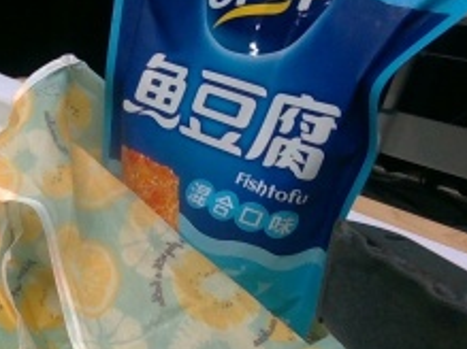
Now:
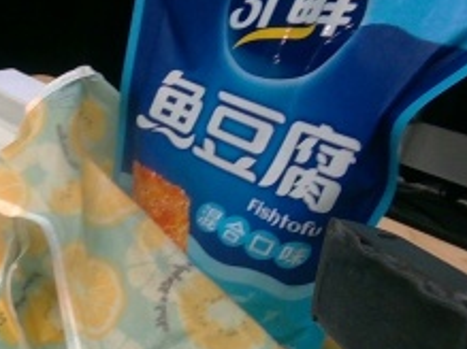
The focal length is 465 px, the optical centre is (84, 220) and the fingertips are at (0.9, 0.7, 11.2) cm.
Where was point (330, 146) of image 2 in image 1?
[312, 114]
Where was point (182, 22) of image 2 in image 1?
[162, 5]
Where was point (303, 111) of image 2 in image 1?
[284, 83]
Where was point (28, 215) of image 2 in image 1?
[20, 199]
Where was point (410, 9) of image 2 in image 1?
out of view
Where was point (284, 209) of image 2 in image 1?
[271, 179]
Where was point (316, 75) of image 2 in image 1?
[295, 47]
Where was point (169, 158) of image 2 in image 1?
[156, 139]
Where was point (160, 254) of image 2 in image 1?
[153, 232]
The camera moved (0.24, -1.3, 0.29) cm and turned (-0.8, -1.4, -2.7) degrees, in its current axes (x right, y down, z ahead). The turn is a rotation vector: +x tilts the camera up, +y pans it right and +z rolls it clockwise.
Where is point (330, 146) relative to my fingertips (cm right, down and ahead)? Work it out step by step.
In image 1: (312, 114)
Lens distortion: small
Without the rotation = (312, 114) rotated by (0.8, 1.4, 2.7) degrees = (332, 117)
Disparity in y = 117 − 146 = -29 px
Pixels from centre = 117 − 220 = -103 px
Depth = (focal length × move down − pixels from centre × move ahead) / disparity = (465 × (-1.3) − (-103) × 0.29) / (-29) = (-604.5 − (-29.87)) / (-29) = -574.63 / (-29) = 19.8 cm
Right of the camera = (x − centre x) × depth / focal length = (330 − 84) × 19.8 / 465 = 10.5 cm
Down from the camera = (y − centre y) × depth / focal length = (146 − 220) × 19.8 / 465 = -3.2 cm
Offset = (right, down, depth) − fingertips = (10.5, -3.2, 19.8) − (0.9, 0.7, 11.2) = (9.6, -3.9, 8.6) cm
Would the fingertips close on that exact spot? no
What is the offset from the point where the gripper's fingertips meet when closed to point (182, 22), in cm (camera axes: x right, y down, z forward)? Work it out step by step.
In image 1: (162, 5)
Lens distortion: small
Without the rotation = (162, 5) rotated by (0.8, 1.4, 2.7) degrees = (185, 0)
Disparity in y = 0 − 22 = -22 px
Pixels from centre = 0 − 220 = -220 px
Depth = (focal length × move down − pixels from centre × move ahead) / disparity = (465 × (-1.3) − (-220) × 0.29) / (-22) = (-604.5 − (-63.8)) / (-22) = -540.7 / (-22) = 24.6 cm
Right of the camera = (x − centre x) × depth / focal length = (182 − 84) × 24.6 / 465 = 5.2 cm
Down from the camera = (y − centre y) × depth / focal length = (22 − 220) × 24.6 / 465 = -10.5 cm
Offset = (right, down, depth) − fingertips = (5.2, -10.5, 24.6) − (0.9, 0.7, 11.2) = (4.3, -11.2, 13.4) cm
Would the fingertips close on that exact spot? no
